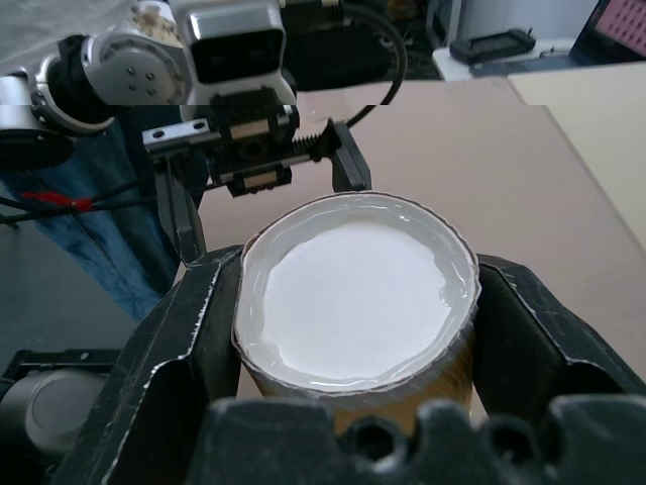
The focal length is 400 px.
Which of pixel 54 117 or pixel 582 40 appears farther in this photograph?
pixel 582 40

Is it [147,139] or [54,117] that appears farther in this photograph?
[54,117]

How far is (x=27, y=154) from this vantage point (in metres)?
0.309

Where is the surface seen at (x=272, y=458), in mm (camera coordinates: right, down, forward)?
(-6, 28, 51)

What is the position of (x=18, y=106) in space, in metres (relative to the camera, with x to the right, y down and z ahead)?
(-0.217, -0.098, 0.287)

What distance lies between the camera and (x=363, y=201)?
102 mm

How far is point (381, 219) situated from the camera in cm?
10.1

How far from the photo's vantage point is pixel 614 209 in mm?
357

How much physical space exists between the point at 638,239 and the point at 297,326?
1.205 feet

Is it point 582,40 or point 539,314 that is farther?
point 582,40

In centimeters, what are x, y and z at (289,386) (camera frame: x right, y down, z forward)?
(-0.5, 2.7, 7.3)

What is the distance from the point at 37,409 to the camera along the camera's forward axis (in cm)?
35.7

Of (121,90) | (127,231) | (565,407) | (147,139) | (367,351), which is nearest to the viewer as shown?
(565,407)

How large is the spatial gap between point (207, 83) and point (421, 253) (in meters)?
0.146

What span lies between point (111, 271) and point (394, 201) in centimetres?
84.0

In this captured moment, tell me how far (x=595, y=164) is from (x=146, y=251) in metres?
0.767

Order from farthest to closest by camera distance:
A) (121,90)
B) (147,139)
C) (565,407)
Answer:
(121,90) → (147,139) → (565,407)

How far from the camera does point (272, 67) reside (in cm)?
19.0

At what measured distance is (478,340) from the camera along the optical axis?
0.276ft

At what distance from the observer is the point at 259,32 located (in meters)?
0.170

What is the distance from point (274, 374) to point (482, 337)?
0.044 meters

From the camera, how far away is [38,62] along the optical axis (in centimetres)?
28.7

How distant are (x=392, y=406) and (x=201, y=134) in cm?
16.4
